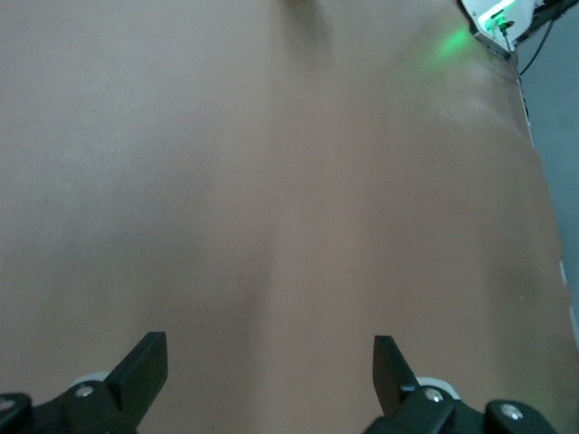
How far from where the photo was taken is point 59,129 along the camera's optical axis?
29.0 centimetres

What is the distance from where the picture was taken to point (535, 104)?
0.971m

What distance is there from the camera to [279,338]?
1.113 ft

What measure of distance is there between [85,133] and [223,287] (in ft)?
0.593

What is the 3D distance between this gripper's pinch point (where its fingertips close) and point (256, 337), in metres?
0.171

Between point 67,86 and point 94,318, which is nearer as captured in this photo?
point 94,318

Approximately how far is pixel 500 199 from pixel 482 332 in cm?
28.0

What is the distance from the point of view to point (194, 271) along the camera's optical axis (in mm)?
315

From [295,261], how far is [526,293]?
1.564 ft

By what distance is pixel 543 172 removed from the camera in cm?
81.2

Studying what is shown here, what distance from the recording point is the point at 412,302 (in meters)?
0.452

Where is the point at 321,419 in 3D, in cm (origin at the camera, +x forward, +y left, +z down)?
(33.8, -2.8, 19.2)

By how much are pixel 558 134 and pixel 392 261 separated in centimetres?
79.8

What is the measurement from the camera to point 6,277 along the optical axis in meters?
0.245

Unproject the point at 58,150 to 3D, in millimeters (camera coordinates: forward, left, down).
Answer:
(285, 192, -58)

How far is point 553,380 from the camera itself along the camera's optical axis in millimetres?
572

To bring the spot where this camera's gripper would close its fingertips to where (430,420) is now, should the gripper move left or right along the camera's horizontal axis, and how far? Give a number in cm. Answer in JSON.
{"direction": "right", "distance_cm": 4.7}

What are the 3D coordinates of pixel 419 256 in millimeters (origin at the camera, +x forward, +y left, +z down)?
(487, -177, 49)

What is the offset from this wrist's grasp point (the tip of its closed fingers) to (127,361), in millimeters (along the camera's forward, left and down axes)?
(-42, 48, -13)

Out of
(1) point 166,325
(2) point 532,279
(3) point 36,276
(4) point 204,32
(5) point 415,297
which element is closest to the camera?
(3) point 36,276

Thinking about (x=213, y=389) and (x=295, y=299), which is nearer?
(x=213, y=389)

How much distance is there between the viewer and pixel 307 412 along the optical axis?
33.2cm

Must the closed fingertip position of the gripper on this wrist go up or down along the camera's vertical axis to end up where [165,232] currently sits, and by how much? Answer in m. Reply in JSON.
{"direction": "up", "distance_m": 0.052}

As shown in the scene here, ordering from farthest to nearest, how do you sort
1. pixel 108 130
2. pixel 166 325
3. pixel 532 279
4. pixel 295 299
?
1. pixel 532 279
2. pixel 295 299
3. pixel 108 130
4. pixel 166 325

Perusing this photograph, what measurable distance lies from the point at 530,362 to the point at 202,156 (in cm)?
58.7

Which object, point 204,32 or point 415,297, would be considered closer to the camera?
point 204,32

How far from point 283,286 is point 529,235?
57.3cm
